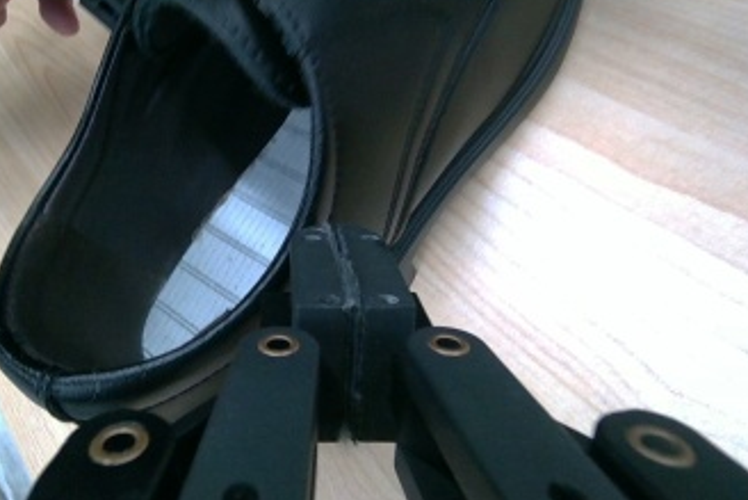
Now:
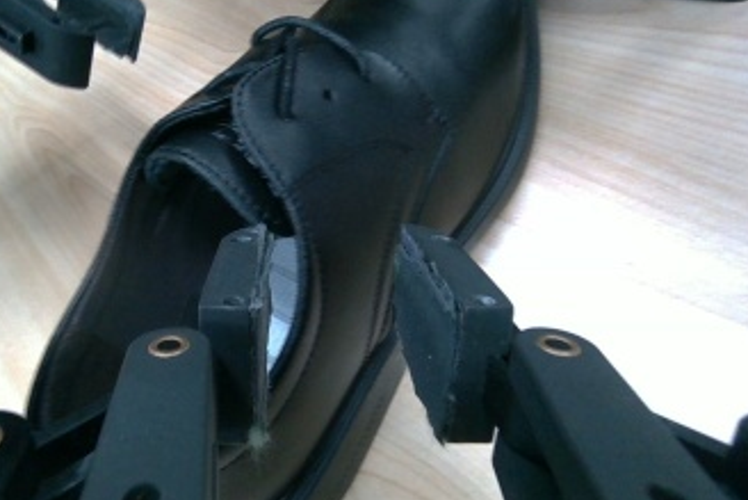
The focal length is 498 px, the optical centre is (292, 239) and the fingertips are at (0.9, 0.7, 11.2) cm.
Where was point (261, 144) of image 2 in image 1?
out of view
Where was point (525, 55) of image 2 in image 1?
out of view
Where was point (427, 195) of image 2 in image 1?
[459, 76]
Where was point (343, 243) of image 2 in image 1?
[365, 119]
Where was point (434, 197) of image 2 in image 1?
[466, 81]
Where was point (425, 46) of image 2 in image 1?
out of view
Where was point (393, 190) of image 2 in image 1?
[423, 65]
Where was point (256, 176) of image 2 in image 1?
[268, 29]
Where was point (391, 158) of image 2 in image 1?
[425, 25]
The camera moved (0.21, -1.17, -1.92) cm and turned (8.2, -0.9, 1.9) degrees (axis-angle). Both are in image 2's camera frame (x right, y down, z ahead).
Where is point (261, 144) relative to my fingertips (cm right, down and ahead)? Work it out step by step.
Same point in image 1: out of view, so can't triangulate
Estimated depth ≈ 13.2 cm
Right of the camera = (x − centre x) × depth / focal length = (261 − 292) × 13.2 / 498 = -0.8 cm
Down from the camera = (y − centre y) × depth / focal length = (144 − 239) × 13.2 / 498 = -2.5 cm
Offset = (right, down, depth) − fingertips = (-0.8, -2.5, 13.2) − (0.9, 0.7, 11.2) = (-1.7, -3.2, 2.0) cm
Would the fingertips close on that exact spot? no
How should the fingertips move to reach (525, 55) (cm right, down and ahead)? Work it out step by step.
Same point in image 1: out of view, so can't triangulate
Estimated depth ≈ 19.8 cm
Right of the camera = (x − centre x) × depth / focal length = (525 − 292) × 19.8 / 498 = 9.3 cm
Down from the camera = (y − centre y) × depth / focal length = (55 − 239) × 19.8 / 498 = -7.3 cm
Offset = (right, down, depth) − fingertips = (9.3, -7.3, 19.8) − (0.9, 0.7, 11.2) = (8.4, -8.0, 8.6) cm
Would the fingertips close on that exact spot? no
